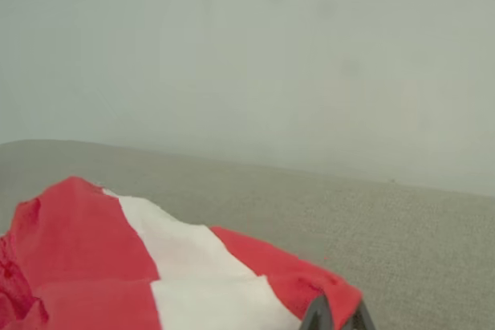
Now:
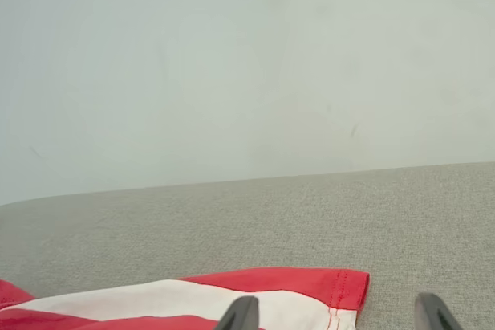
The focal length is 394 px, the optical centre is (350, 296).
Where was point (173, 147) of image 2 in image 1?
[211, 103]
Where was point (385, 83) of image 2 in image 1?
[476, 77]
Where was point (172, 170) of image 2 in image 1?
[207, 128]
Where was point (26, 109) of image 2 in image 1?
[54, 29]
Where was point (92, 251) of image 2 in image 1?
hidden
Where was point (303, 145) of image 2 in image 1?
[360, 130]
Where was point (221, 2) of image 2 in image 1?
out of view
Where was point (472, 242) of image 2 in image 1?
out of view
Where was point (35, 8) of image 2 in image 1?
out of view
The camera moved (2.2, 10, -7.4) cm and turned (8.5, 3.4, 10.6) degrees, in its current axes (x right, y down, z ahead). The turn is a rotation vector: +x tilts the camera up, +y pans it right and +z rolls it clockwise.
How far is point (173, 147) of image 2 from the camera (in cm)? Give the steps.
Match in image 1: (211, 103)
Lens distortion: small
Corrected for the turn = (211, 103) rotated by (-8.5, -3.4, -10.6) degrees = (165, 196)
Disparity in y = 196 - 147 = 49 px
Pixels from centre = 196 - 296 = -100 px
Depth = (focal length × move down - pixels from centre × move ahead) / disparity = (394 × 10 - (-100) × (-7.4)) / 49 = (3940 - 740) / 49 = 3200 / 49 = 65.3 cm
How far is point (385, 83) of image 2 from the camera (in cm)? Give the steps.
Match in image 1: (476, 77)
Lens distortion: small
Corrected for the turn = (476, 77) rotated by (-8.5, -3.4, -10.6) degrees = (409, 135)
Disparity in y = 135 - 83 = 52 px
Pixels from centre = 135 - 296 = -161 px
Depth = (focal length × move down - pixels from centre × move ahead) / disparity = (394 × 10 - (-161) × (-7.4)) / 52 = (3940 - 1191.4) / 52 = 2748.6 / 52 = 52.9 cm
